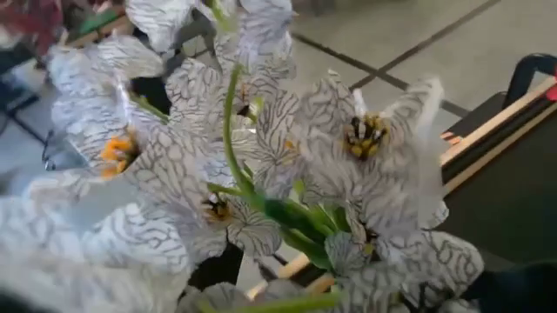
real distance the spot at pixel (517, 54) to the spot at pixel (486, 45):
22 centimeters.
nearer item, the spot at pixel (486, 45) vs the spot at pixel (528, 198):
The spot at pixel (528, 198).
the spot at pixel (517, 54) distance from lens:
186 centimeters.
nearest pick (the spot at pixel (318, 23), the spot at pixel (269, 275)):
The spot at pixel (269, 275).
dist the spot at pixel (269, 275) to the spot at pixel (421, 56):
230 centimeters.
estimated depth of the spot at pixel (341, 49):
262 centimeters.
